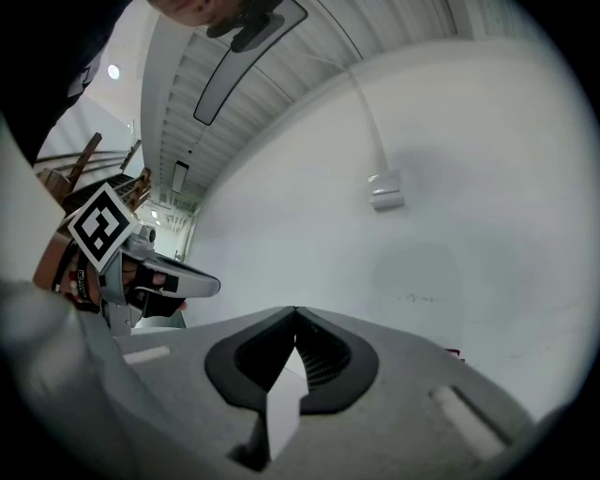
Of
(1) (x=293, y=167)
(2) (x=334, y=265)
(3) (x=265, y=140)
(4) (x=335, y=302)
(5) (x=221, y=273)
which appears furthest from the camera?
(3) (x=265, y=140)

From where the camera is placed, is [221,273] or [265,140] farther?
[265,140]

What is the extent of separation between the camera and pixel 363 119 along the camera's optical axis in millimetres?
449

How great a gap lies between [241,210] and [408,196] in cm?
95.3

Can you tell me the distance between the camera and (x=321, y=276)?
1.358ft

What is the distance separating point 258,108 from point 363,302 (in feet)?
5.82

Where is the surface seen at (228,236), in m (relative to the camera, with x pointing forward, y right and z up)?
(1.003, -0.524, 0.004)

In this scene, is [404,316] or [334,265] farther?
[334,265]

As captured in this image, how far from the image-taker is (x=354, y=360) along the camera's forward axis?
45mm

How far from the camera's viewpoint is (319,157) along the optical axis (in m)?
0.56

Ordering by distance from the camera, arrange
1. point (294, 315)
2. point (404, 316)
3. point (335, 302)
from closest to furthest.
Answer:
point (294, 315), point (404, 316), point (335, 302)

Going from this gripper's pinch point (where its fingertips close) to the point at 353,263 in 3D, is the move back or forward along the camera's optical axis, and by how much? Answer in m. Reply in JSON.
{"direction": "forward", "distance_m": 0.252}

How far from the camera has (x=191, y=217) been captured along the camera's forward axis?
3502 mm

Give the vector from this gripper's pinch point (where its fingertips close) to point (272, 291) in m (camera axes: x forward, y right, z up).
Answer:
(0.429, -0.095, -0.160)

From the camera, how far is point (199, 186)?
269.7 centimetres

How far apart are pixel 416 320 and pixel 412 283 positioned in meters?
0.08

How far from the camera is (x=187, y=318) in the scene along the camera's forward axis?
59.43 inches

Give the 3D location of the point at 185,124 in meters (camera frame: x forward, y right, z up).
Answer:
(1.193, -1.403, 1.406)

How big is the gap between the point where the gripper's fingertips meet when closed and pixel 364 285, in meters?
0.29

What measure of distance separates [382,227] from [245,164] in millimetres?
1383

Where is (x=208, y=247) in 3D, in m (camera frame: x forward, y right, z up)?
(1.349, -0.942, -0.113)

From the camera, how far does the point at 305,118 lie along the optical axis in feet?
2.48

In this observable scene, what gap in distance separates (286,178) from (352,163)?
350 mm

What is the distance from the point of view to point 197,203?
3.38m

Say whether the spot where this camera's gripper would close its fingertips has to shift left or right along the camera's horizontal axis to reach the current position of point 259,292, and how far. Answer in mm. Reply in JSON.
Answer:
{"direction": "left", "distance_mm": 164}

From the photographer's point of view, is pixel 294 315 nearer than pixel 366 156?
Yes

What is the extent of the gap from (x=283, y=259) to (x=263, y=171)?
66.3 centimetres
